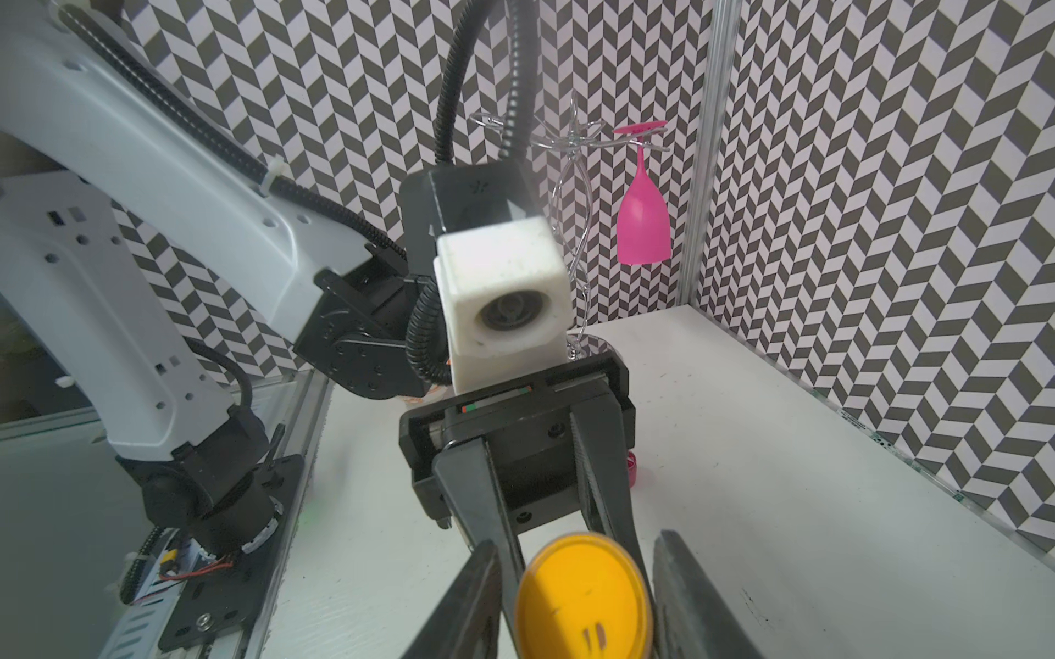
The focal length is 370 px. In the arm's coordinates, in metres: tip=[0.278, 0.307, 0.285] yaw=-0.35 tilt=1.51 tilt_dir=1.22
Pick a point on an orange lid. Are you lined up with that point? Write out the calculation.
Orange lid: at (581, 592)
Going straight down, the gripper lands: below the image
Offset right in the image ≈ 0.001 m
Offset up in the image ≈ -0.014 m (measured in the arm's xy plane; from this camera angle, the point appears above the landing spot)
Image right, in the arm's axes = (cos(yaw), sin(yaw)) = (cos(-0.35), sin(-0.35)) = (0.939, -0.343)
Image up, in the arm's axes = (-sin(yaw), cos(yaw)) = (0.343, 0.939)
Move = offset right × image right + offset up × image up = 0.001 × (0.939, -0.343) + (-0.014) × (0.343, 0.939) = (-0.004, -0.013) m
Goal = tip + move = (0.278, 0.307) + (-0.004, -0.013) = (0.274, 0.294) m
Length of the move = √((-0.004)² + (-0.013)²) = 0.014 m
Lined up (within 0.02 m)? 0.014 < 0.02, so yes
